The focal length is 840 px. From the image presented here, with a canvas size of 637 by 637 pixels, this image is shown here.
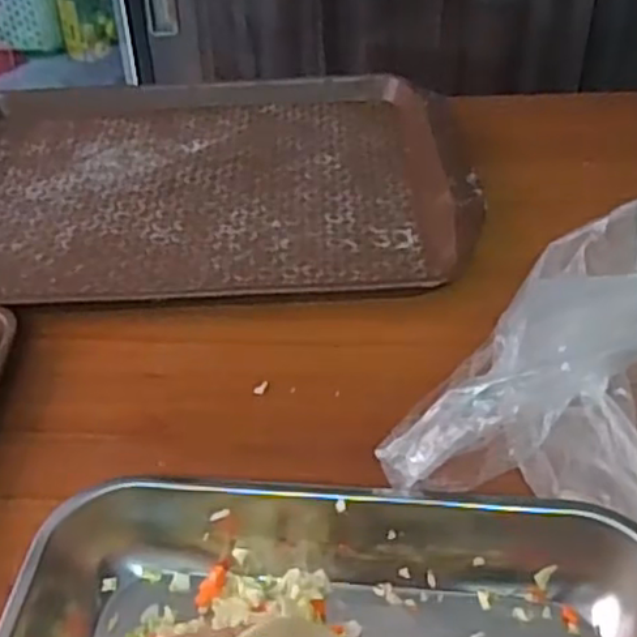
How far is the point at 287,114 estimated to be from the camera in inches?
28.51

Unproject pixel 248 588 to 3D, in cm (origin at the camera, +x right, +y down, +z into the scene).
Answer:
(-3.0, 11.3, 35.5)

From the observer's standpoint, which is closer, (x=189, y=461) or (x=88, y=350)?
(x=189, y=461)

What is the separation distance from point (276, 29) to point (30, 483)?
1.10 metres

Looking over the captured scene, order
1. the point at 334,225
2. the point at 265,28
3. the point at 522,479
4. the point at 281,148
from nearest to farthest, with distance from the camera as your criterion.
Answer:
the point at 522,479
the point at 334,225
the point at 281,148
the point at 265,28

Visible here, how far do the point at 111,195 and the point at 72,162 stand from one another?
0.07 m

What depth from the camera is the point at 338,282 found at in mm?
534

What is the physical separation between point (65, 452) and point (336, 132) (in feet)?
1.22

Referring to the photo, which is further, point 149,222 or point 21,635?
point 149,222

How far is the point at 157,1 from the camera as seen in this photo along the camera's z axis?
1.34 metres

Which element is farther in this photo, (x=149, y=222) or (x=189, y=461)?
(x=149, y=222)

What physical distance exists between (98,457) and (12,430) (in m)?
0.05

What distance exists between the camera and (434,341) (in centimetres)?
48.1

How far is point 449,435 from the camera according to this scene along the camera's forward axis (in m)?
0.34

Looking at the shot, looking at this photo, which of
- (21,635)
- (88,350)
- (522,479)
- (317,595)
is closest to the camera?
(21,635)

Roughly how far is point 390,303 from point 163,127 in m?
0.31

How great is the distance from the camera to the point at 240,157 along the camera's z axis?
66.0cm

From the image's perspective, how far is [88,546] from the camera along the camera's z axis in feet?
1.16

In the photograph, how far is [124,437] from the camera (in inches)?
17.36

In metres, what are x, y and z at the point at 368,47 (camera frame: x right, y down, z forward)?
(0.081, -0.445, 1.384)

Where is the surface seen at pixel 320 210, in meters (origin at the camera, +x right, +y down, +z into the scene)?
(0.001, -0.076, 0.597)

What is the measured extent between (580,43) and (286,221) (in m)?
0.99

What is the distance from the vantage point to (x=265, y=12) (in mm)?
1351
